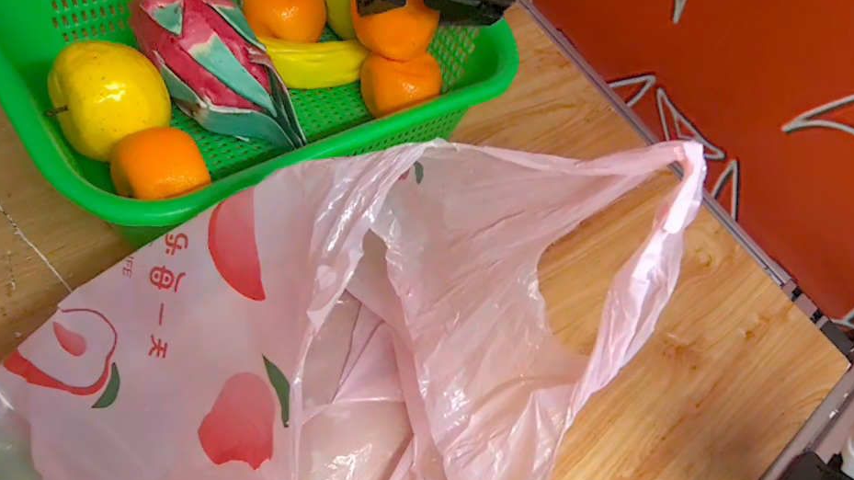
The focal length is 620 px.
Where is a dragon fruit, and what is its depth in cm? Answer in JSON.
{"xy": [196, 36], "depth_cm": 45.3}
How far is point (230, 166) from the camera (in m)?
0.51
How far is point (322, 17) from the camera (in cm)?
56.2
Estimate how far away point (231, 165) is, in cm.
50.6
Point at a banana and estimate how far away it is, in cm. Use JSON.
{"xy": [313, 62], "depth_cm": 54.1}
